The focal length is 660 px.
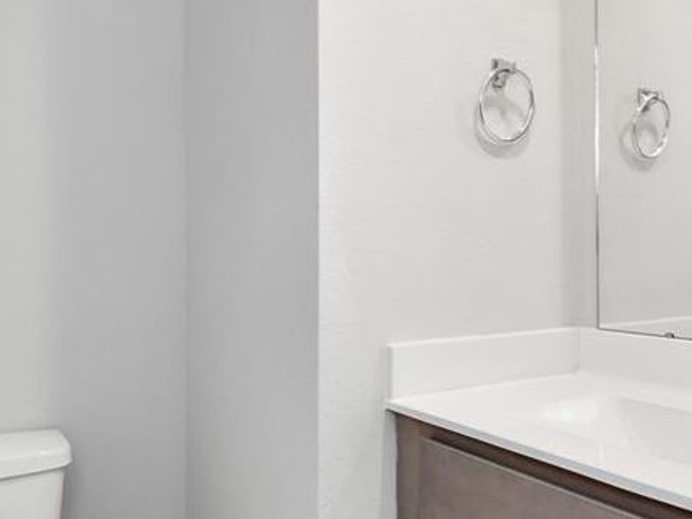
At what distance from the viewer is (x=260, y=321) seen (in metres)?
1.38

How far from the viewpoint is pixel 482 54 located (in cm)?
141

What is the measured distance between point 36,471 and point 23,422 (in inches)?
7.9

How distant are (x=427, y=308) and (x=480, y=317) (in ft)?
0.48

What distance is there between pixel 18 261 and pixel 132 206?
1.00 ft

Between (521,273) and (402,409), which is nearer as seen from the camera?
(402,409)

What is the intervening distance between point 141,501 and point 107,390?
0.31 metres

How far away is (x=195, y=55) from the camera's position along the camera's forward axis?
1.66 metres

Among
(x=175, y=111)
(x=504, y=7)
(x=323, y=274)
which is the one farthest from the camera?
(x=175, y=111)

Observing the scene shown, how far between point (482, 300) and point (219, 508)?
792 millimetres

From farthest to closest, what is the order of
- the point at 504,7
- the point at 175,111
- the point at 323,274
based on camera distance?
the point at 175,111, the point at 504,7, the point at 323,274

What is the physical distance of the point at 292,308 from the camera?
4.13ft

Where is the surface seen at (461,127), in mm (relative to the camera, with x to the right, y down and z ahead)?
(229, -272, 1373)

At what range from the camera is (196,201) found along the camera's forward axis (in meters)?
1.66

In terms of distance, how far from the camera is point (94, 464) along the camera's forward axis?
1.60 meters

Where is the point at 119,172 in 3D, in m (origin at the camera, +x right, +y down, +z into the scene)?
(-0.58, -0.22, 1.62)

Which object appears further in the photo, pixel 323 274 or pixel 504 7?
pixel 504 7

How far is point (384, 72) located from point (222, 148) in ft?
1.52

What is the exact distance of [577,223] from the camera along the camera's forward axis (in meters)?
1.61

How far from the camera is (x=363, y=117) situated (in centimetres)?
123

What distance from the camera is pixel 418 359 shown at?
51.3 inches

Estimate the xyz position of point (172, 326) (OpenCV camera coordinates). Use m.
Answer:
(-0.46, 0.18, 1.71)
